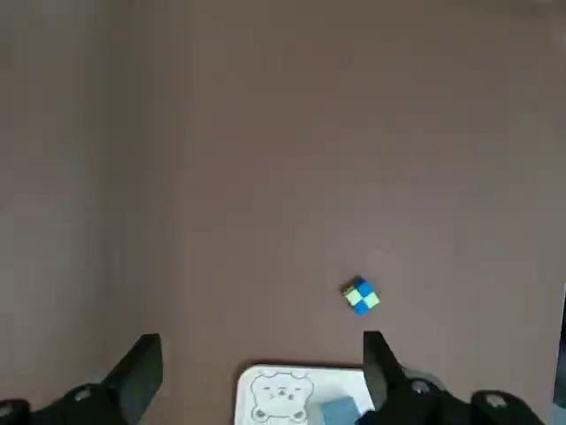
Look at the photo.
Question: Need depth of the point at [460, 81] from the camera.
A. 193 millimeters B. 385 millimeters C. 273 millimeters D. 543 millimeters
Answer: D

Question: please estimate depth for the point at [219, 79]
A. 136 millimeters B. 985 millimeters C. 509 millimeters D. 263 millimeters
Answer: C

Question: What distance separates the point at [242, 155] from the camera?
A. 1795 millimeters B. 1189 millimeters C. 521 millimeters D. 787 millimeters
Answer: C

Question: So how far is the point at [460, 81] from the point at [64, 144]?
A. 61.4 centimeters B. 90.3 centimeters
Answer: A

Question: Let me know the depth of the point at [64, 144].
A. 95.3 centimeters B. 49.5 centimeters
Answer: B

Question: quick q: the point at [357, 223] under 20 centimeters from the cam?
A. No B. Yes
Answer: A

